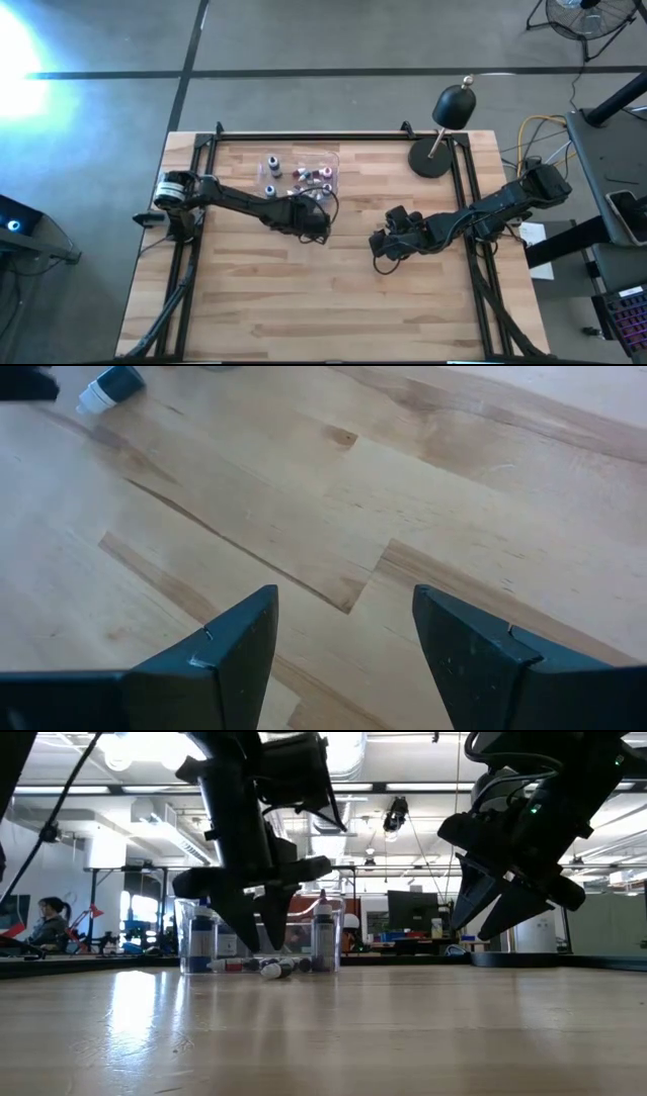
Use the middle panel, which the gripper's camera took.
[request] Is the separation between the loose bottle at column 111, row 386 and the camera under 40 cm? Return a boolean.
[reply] true
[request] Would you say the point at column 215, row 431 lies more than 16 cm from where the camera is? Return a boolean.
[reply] true
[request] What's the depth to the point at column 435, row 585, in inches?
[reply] 6.1 in
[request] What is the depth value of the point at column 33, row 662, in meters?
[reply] 0.189 m
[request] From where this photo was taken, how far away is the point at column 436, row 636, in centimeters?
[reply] 9.2 cm
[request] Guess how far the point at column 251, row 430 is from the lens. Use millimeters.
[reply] 201 mm
